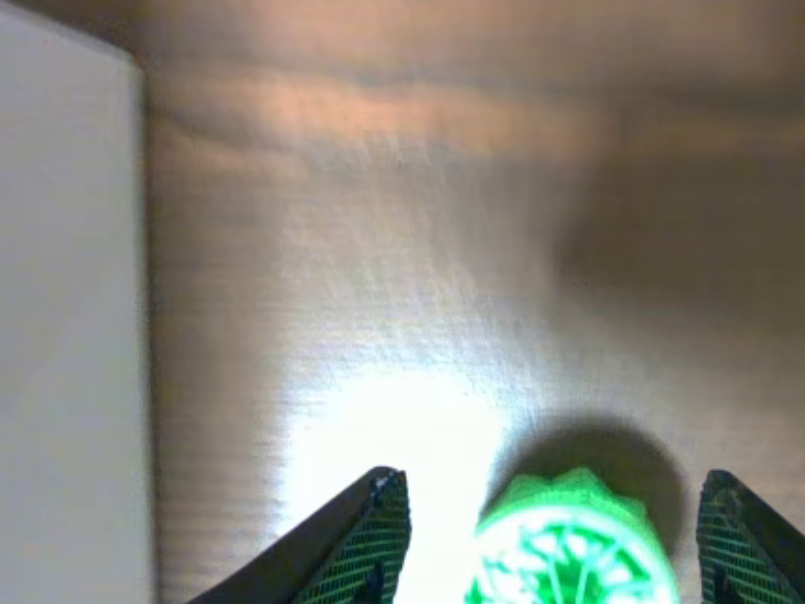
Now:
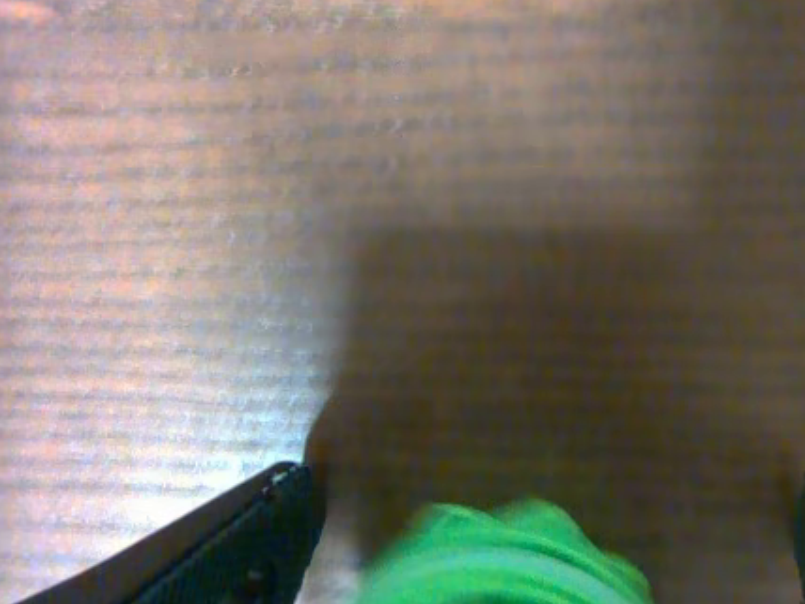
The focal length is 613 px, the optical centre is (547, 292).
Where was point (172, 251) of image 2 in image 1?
[378, 312]
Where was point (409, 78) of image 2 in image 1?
[529, 205]
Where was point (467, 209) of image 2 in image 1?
[566, 289]
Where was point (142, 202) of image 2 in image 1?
[359, 281]
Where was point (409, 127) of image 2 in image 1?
[529, 236]
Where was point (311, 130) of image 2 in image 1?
[467, 238]
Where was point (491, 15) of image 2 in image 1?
[583, 165]
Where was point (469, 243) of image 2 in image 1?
[567, 310]
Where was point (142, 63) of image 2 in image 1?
[359, 193]
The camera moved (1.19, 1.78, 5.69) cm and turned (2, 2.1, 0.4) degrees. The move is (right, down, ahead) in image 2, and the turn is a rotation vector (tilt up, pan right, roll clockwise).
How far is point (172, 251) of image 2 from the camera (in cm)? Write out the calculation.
Same point in image 1: (378, 312)
Lens distortion: small
With the camera's turn undone = (378, 312) rotated by (-2, -2.1, -0.4) degrees = (353, 335)
Shift in x = 353 - 172 = 181 px
Pixels from centre = 353 - 547 = -194 px
Depth = (focal length · move right - pixels from centre · move ahead) / shift = (613 · 1.19 - (-194) · 5.69) / 181 = (729.47 - (-1103.86)) / 181 = 1833.33 / 181 = 10.1 cm
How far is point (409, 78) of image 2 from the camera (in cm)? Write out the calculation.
Same point in image 1: (529, 205)
Lens distortion: small
With the camera's turn undone = (529, 205) rotated by (-2, -2.1, -0.4) degrees = (506, 227)
Shift in y = 227 - 78 = 149 px
Pixels from centre = 227 - 292 = -65 px
Depth = (focal length · move down - pixels from centre · move ahead) / shift = (613 · 1.78 - (-65) · 5.69) / 149 = (1091.14 - (-369.85)) / 149 = 1460.99 / 149 = 9.8 cm
